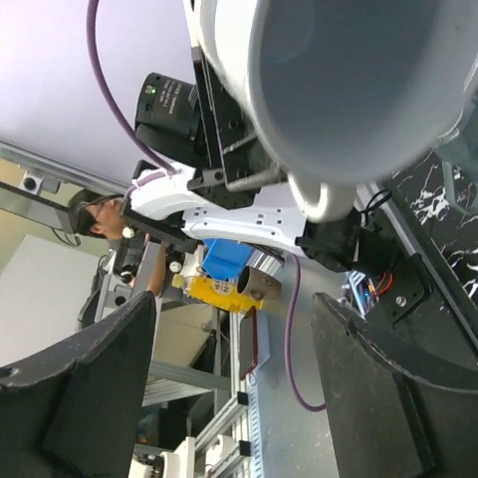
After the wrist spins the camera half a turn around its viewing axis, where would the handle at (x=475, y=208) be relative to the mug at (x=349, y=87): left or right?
left

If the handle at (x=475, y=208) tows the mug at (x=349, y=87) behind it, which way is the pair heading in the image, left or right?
right

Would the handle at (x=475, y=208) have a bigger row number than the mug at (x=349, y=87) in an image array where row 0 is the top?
yes

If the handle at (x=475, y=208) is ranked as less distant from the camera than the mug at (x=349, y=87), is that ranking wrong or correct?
wrong

